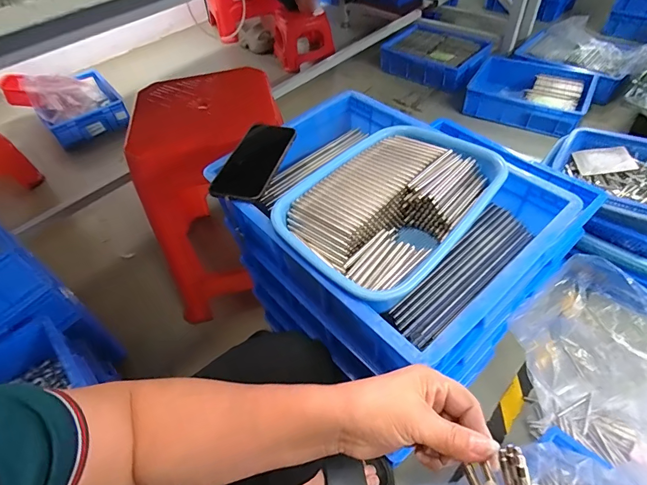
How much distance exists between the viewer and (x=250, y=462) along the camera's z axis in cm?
31.3

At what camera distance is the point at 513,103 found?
1401mm

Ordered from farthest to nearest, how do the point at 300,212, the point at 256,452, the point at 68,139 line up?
the point at 68,139 > the point at 300,212 > the point at 256,452

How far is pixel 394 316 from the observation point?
1.447ft

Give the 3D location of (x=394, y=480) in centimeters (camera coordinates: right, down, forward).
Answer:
(12.9, 43.5, 68.1)

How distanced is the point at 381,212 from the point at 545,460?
0.478 m

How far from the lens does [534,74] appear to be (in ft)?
4.987

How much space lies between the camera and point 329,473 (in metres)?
0.646

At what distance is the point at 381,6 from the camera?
2.065m

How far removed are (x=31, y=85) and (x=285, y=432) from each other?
162.9 centimetres

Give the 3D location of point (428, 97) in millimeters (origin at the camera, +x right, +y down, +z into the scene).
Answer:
(452, -625, 1610)

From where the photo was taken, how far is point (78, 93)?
144.1 centimetres

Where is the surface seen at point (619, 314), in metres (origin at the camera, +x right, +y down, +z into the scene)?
(0.673, 0.164, 0.850)

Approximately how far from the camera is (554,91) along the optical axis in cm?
143.0

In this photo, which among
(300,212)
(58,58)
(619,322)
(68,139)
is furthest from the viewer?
(58,58)

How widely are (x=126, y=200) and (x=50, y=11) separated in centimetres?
100.9

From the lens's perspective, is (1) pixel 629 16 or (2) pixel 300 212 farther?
(1) pixel 629 16

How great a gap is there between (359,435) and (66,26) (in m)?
0.591

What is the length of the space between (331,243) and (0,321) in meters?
0.584

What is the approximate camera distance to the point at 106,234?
1.332 metres

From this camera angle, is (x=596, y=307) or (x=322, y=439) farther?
(x=596, y=307)

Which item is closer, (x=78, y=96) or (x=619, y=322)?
(x=619, y=322)

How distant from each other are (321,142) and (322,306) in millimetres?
317
